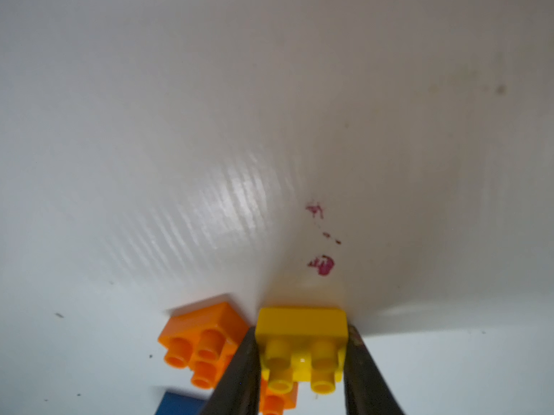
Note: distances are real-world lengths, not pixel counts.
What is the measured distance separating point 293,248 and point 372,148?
0.040m

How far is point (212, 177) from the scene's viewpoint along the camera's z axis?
70 mm

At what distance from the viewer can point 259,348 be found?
0.295ft

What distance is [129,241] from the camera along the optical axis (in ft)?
0.288

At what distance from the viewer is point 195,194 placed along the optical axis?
0.073 m

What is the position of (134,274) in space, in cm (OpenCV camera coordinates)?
(-5.4, 2.4, 9.9)

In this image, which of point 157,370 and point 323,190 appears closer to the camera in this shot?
point 323,190

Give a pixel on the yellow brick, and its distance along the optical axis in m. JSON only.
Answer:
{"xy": [301, 321], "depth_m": 0.088}

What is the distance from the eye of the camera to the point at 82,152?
0.236ft

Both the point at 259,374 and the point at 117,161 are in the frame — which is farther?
the point at 259,374

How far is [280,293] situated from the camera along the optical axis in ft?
0.311

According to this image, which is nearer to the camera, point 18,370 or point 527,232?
point 527,232

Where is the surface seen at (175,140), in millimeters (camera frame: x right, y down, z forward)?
(-26, -16, 66)

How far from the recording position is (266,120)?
0.061m

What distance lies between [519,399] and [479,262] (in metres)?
0.094

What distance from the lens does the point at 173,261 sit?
3.61 inches

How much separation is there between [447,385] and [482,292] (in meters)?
0.061
